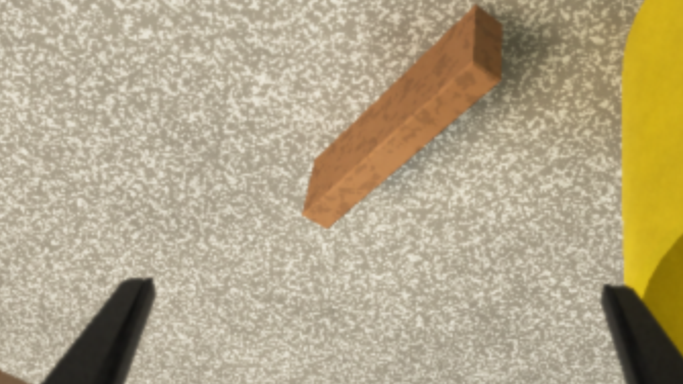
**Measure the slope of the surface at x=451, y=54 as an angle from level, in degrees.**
around 90 degrees

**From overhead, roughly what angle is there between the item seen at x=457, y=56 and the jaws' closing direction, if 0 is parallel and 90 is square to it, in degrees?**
around 54 degrees

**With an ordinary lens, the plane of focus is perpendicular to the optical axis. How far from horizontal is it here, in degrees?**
around 47 degrees

